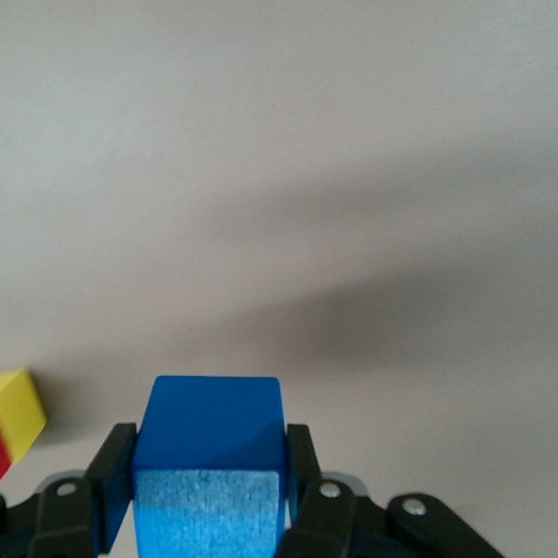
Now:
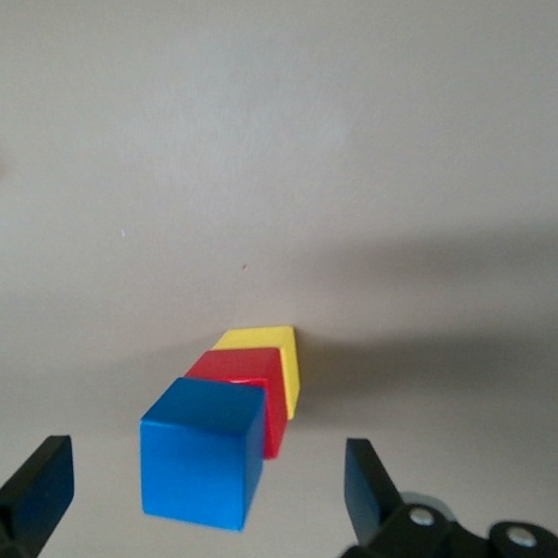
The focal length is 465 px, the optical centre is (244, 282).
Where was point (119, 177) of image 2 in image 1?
out of view
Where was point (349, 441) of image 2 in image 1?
on the gripper
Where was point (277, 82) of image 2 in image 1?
out of view
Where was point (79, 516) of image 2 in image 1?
out of view
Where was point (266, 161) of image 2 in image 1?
out of view
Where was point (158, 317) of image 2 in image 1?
out of view
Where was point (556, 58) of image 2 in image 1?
[201, 115]
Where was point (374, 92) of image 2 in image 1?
[51, 153]
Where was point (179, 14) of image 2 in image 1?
out of view
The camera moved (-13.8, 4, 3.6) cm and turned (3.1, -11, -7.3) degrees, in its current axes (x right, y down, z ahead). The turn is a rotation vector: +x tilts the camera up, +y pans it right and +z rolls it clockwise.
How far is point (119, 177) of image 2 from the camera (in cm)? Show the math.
In image 1: out of view, so can't triangulate
Estimated depth: about 33.8 cm
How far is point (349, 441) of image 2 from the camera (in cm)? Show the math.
In image 1: it moves with the camera, so can't triangulate
Estimated depth: about 14.6 cm
